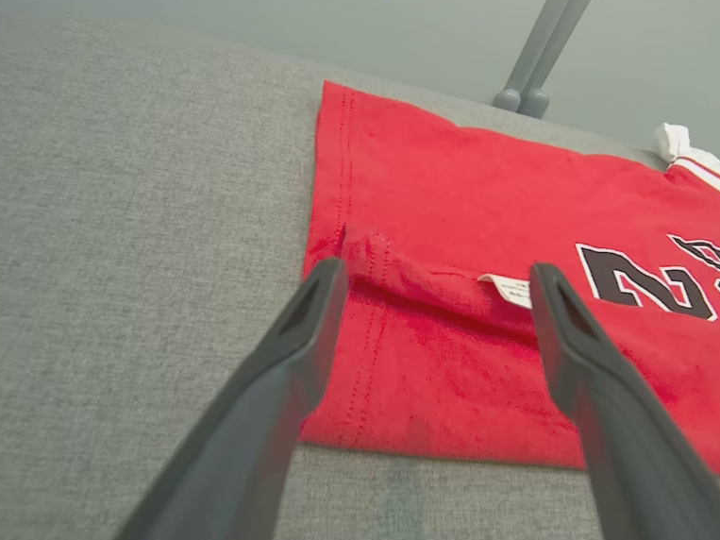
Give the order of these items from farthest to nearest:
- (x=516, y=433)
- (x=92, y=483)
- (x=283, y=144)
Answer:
(x=283, y=144), (x=516, y=433), (x=92, y=483)

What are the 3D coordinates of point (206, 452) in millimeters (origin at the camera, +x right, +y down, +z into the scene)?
(-21, 25, 67)

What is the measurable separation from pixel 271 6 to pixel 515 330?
0.514 metres

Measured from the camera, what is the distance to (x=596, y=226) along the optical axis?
25.2 cm

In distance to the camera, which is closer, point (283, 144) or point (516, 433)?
point (516, 433)

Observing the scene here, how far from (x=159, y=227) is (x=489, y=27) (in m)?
0.525

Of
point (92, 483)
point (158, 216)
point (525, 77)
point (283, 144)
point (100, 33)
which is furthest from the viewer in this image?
point (525, 77)

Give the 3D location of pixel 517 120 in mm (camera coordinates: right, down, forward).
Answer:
(120, -115, 336)

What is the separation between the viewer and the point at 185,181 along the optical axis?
209 mm

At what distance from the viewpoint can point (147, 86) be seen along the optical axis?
0.810ft

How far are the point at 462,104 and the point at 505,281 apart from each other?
0.204m

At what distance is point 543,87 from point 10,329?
0.674 m

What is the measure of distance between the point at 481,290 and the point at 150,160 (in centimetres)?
15.5

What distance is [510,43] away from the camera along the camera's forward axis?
0.574 meters

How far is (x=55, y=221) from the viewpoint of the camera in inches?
7.26

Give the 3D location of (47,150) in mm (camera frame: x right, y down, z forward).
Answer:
(-131, -50, 206)

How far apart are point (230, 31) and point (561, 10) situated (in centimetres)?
41.0

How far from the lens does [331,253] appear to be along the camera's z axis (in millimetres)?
193

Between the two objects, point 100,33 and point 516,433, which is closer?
point 516,433

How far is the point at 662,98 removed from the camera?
64.8cm

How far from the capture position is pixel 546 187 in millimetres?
266

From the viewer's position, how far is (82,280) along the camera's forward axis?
6.76 inches

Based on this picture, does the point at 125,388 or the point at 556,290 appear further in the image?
the point at 125,388
